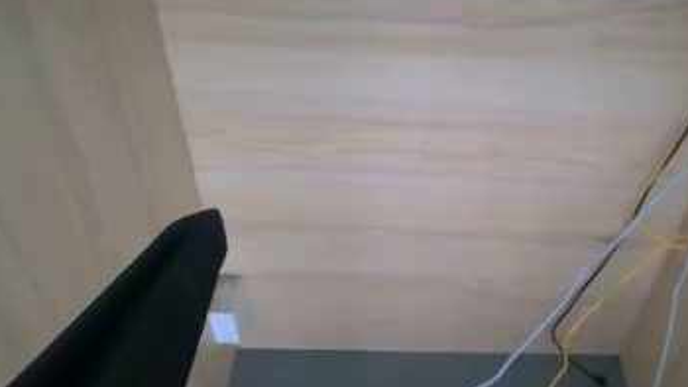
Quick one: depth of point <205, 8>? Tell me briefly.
It's roughly 33.1 inches from the lens.

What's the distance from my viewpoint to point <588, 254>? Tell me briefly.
That's 41.2 inches.

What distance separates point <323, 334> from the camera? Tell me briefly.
Depth: 48.6 inches.

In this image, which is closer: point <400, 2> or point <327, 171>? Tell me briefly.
It's point <400, 2>.

